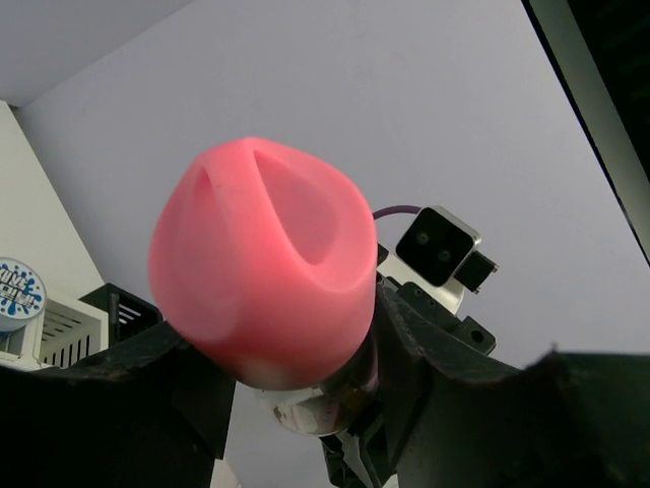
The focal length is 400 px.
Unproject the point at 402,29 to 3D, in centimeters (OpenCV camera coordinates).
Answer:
(13.4, -37.4, 68.1)

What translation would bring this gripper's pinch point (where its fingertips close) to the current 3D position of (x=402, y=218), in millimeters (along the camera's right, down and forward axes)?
(141, -68, 545)

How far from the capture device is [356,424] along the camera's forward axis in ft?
0.447

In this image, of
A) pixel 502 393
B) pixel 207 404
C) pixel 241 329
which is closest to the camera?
pixel 502 393

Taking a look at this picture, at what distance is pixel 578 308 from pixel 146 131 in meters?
0.845

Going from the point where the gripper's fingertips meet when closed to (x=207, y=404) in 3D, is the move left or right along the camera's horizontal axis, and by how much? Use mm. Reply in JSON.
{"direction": "left", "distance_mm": 23}

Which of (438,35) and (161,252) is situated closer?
(161,252)

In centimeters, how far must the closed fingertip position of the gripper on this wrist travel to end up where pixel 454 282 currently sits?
14.2

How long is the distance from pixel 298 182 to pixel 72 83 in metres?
0.842

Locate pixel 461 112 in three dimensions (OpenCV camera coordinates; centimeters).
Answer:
(23.6, -23.4, 68.7)

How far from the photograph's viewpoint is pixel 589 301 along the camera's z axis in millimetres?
704

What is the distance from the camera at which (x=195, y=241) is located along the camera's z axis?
0.238ft

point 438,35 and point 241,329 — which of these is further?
point 438,35

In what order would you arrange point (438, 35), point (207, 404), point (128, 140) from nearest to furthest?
point (207, 404)
point (438, 35)
point (128, 140)

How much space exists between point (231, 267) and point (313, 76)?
70.1 cm

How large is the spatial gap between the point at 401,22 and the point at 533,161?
33.0cm

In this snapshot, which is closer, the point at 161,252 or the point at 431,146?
the point at 161,252

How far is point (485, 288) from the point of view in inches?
28.27

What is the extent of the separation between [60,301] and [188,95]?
44.0cm

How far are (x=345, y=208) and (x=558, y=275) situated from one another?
2.436 feet

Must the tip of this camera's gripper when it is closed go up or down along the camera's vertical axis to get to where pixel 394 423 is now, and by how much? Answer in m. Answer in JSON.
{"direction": "down", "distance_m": 0.026}

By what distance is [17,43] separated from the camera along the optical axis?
0.607 meters

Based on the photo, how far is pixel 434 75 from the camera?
0.684 meters

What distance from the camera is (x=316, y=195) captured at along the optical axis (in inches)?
3.35

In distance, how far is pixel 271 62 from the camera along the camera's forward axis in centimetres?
70.2

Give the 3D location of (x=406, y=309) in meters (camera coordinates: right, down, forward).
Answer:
(0.023, 0.018, 0.115)

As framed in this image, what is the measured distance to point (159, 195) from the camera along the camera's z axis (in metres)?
0.740
